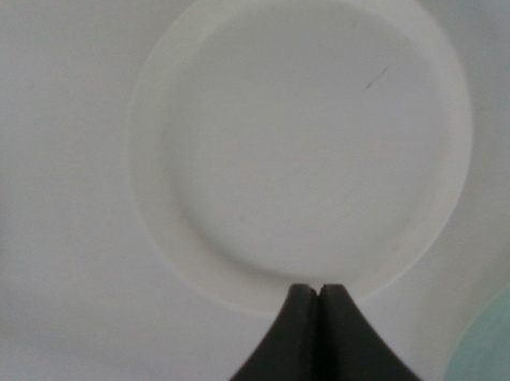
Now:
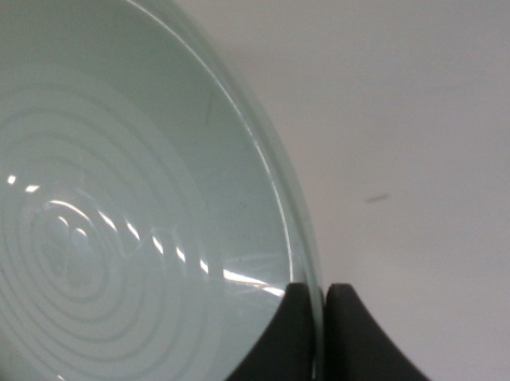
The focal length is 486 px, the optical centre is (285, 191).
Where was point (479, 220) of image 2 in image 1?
hidden
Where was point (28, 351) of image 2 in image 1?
out of view
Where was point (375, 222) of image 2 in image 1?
hidden
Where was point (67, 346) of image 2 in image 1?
out of view
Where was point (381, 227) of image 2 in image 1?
hidden
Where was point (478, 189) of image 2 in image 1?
hidden
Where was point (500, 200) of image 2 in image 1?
hidden
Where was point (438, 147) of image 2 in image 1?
hidden
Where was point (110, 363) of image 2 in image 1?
out of view
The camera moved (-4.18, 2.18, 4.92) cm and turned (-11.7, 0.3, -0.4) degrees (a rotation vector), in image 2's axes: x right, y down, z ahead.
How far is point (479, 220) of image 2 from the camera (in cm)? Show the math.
In image 1: hidden, so can't triangulate
Depth ~ 20.2 cm
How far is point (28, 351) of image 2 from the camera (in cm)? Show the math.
In image 1: out of view, so can't triangulate
Depth ~ 17.1 cm
